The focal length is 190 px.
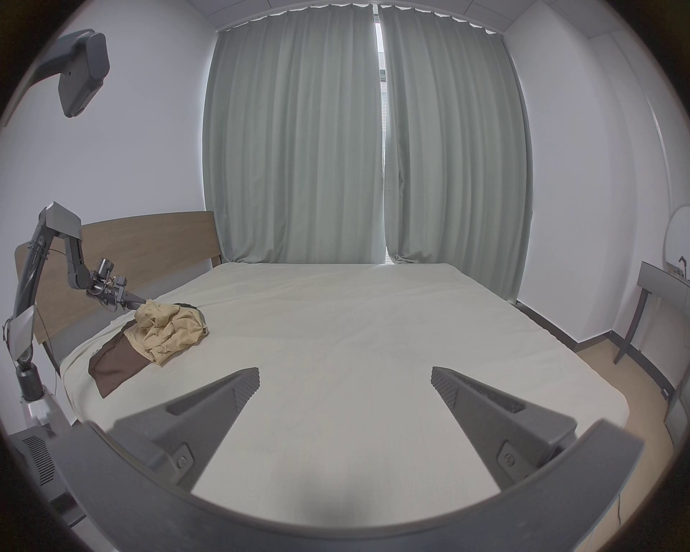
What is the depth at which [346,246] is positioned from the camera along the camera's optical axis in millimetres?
1456

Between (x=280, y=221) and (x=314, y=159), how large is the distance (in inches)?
21.63

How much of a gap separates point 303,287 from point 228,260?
3.239 feet

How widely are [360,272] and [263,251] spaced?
0.839 m

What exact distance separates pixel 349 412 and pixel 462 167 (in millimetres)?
1662

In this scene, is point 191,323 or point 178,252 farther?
point 178,252

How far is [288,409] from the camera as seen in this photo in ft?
1.083

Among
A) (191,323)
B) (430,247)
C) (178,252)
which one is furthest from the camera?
(430,247)

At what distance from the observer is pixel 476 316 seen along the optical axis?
0.647 m

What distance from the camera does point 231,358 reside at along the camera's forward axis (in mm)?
462

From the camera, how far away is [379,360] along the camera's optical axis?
467 millimetres

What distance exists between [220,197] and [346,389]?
1.703 m

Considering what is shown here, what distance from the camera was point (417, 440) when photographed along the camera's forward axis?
25.5 cm

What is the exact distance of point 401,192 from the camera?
127.8 cm

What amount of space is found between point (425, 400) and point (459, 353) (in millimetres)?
206

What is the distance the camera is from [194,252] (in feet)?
3.861

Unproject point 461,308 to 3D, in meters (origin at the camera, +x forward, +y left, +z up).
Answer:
(0.721, -0.504, -0.137)

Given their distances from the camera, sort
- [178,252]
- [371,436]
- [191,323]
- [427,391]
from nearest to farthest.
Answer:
[371,436]
[427,391]
[191,323]
[178,252]

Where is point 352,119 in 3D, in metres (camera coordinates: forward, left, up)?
(1.114, -0.055, 1.146)

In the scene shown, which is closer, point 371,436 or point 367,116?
point 371,436

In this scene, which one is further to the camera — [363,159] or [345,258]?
[345,258]

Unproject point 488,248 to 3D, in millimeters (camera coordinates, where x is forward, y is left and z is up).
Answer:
(1312, -1201, 236)

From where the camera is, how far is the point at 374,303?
79.8cm
